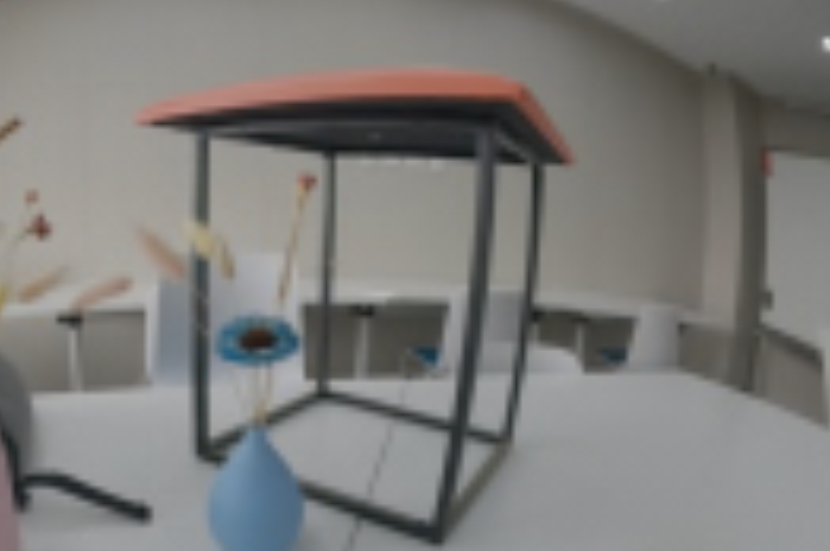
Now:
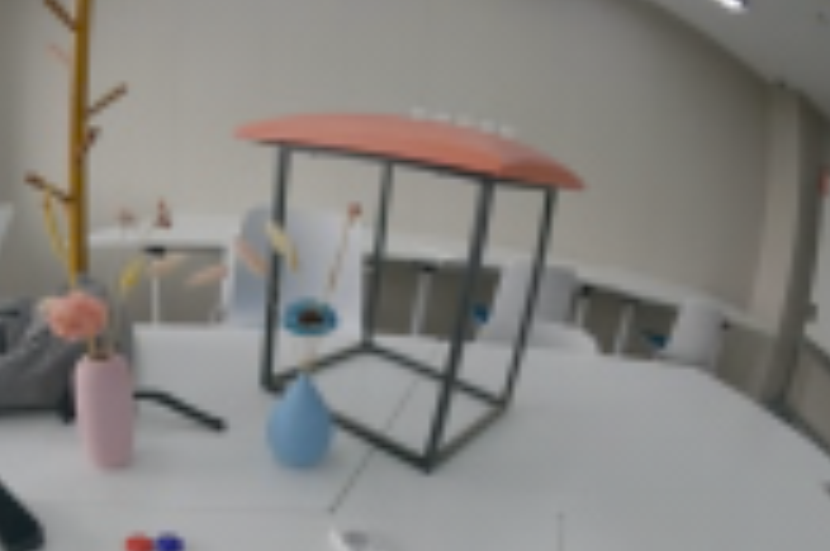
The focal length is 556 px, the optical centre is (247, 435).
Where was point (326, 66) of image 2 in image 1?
hidden
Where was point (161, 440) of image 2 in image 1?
[63, 540]
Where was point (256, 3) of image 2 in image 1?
[167, 45]
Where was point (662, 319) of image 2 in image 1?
[619, 333]
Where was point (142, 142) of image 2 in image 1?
[53, 204]
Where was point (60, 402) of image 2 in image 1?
out of view
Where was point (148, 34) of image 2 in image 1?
[56, 87]
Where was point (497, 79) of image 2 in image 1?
hidden
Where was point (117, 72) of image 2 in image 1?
[24, 130]
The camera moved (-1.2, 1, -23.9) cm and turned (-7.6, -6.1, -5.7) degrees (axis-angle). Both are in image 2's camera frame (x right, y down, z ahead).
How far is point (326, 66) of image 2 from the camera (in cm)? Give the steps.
Same point in image 1: hidden, so can't triangulate
Depth by eye ≈ 227.8 cm
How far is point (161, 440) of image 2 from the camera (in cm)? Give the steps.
Same point in image 1: (63, 540)
Lens distortion: too large to triangulate
Depth by eye ≈ 82.1 cm
